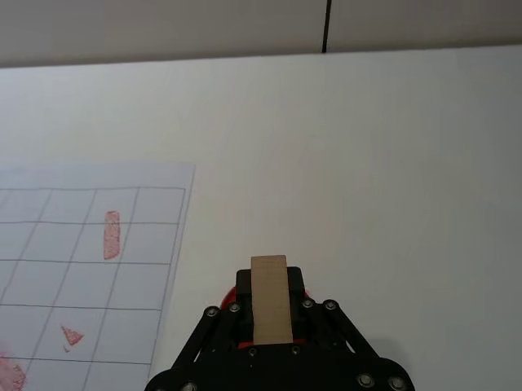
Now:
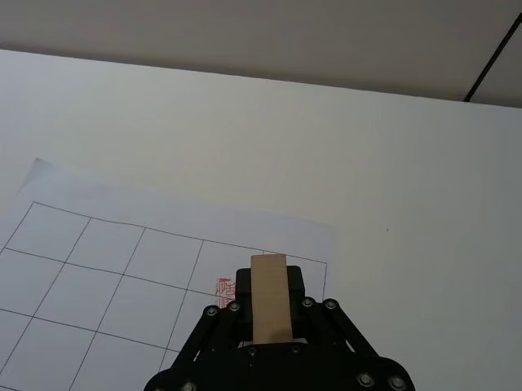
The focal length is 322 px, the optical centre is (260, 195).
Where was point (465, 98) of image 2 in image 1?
[321, 50]
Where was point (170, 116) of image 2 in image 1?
[87, 102]
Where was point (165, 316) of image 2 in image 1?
[91, 239]
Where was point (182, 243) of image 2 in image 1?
[101, 190]
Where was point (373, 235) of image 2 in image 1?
[241, 162]
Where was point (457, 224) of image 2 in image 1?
[305, 144]
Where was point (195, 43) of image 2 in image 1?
[99, 41]
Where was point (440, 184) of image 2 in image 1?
[294, 118]
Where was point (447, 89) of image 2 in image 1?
[304, 45]
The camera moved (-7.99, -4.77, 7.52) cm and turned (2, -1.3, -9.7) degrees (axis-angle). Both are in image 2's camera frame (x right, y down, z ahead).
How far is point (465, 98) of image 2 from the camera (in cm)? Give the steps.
In image 1: (321, 50)
Lens distortion: small
Without the rotation = (321, 50) rotated by (-2, 1.3, 9.7) degrees = (350, 75)
Parallax in x = 350 - 465 = -115 px
Pixels from centre = 350 - 260 = 90 px
Depth = (focal length * move right - pixels from centre * move ahead) / parallax = (322 * (-7.99) - 90 * 7.52) / (-115) = (-2572.78 - 676.8) / (-115) = -3249.58 / (-115) = 28.3 cm
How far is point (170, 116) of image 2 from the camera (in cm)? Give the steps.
In image 1: (87, 102)
Lens distortion: small
Without the rotation = (87, 102) rotated by (-2, 1.3, 9.7) degrees = (115, 88)
Parallax in x = 115 - 170 = -55 px
Pixels from centre = 115 - 260 = -145 px
Depth = (focal length * move right - pixels from centre * move ahead) / parallax = (322 * (-7.99) - (-145) * 7.52) / (-55) = (-2572.78 - (-1090.4)) / (-55) = -1482.38 / (-55) = 27.0 cm
